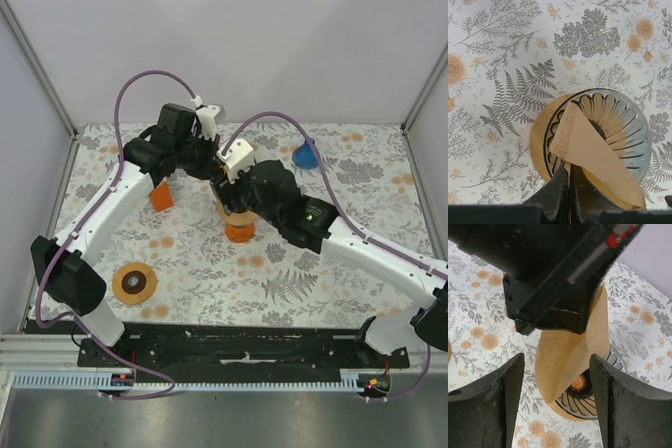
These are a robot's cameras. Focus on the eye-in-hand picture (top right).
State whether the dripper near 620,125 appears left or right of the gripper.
Easy: right.
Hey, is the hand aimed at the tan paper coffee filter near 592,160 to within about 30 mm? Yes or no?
yes
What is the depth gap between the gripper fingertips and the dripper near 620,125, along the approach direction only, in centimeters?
8.1 cm forward.
